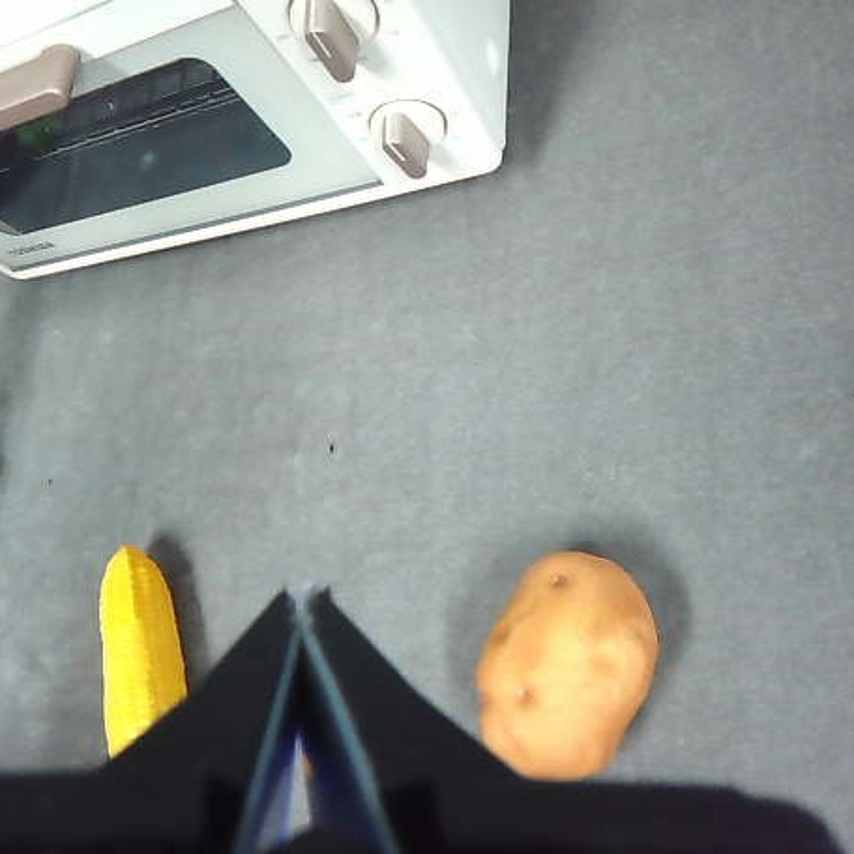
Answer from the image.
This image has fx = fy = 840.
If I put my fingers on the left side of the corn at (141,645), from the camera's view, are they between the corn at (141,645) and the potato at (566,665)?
no

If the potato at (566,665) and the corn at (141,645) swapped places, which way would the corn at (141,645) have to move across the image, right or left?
right

